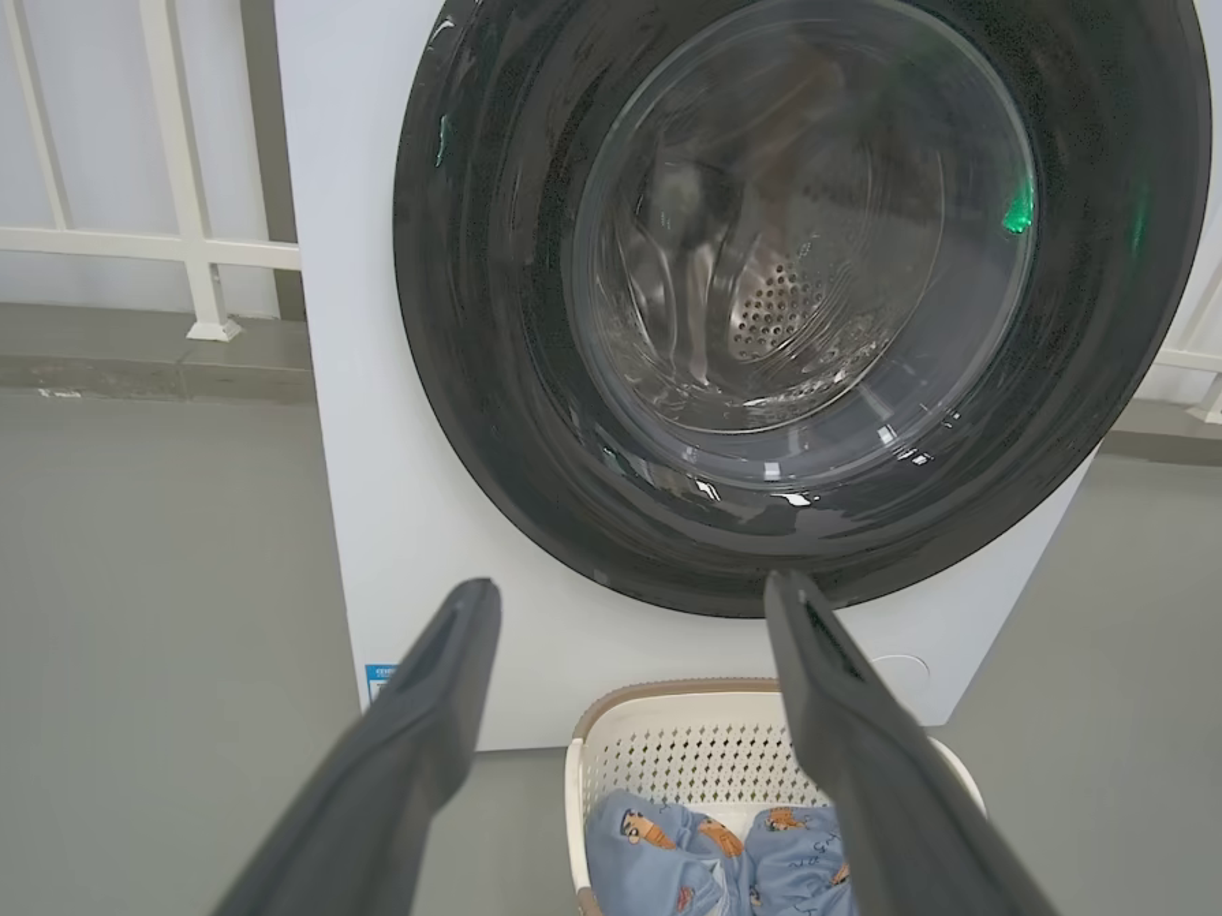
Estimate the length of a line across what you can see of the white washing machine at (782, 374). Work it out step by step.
Physical size ≈ 51.8 cm
Edges: (316, 374), (1142, 374)
Apparent size = 1142 − 316 = 826 px
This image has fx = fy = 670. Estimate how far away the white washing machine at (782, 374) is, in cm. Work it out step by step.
Distance from the camera = focal length × physical size ÷ apparent size = 670 × 51.8 ÷ 826 = 42.0 cm
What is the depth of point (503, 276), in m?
0.368
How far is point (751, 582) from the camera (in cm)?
48.5
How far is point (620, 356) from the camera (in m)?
0.441
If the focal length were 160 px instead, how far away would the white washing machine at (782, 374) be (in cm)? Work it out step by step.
Distance from the camera = focal length × physical size ÷ apparent size = 160 × 51.8 ÷ 826 = 10.0 cm
